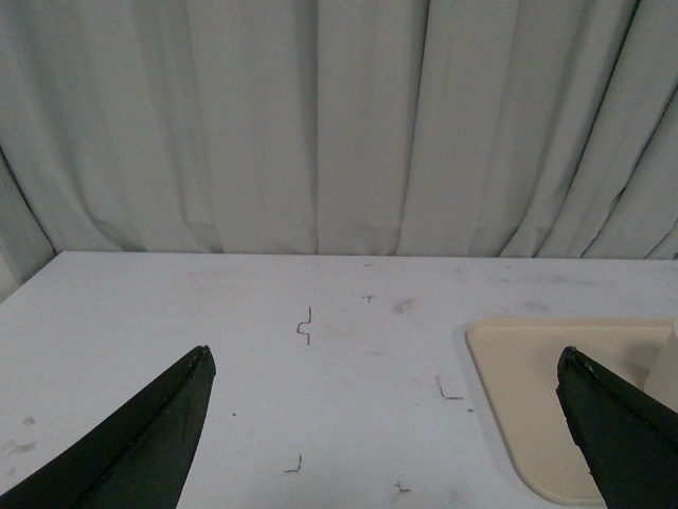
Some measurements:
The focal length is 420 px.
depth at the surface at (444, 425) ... 38.1 centimetres
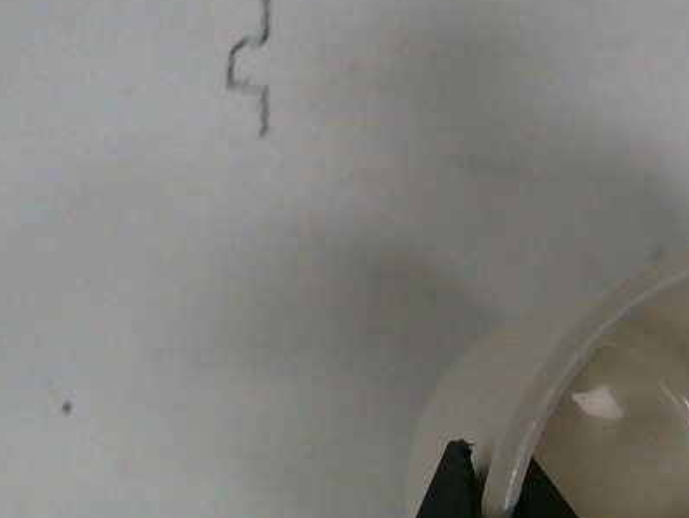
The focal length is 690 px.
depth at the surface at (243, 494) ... 20.8 centimetres
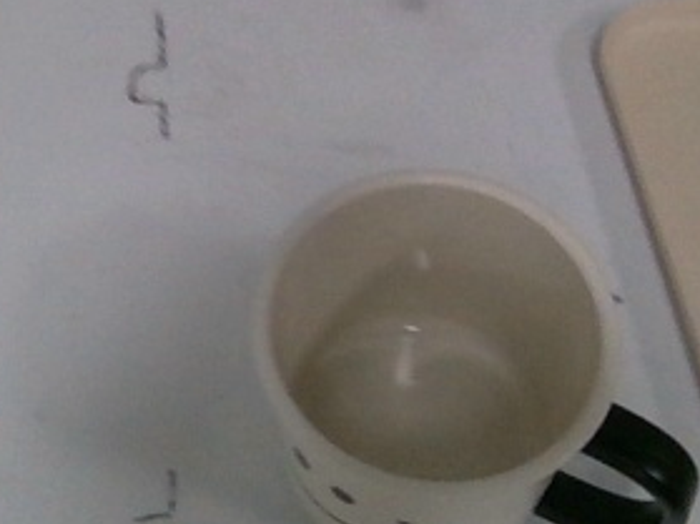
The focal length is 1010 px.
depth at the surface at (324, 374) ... 34.0 centimetres
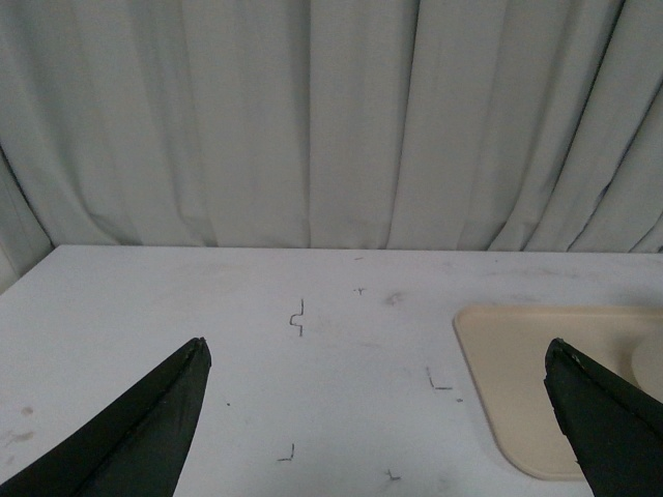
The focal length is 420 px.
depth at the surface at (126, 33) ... 44.1 centimetres
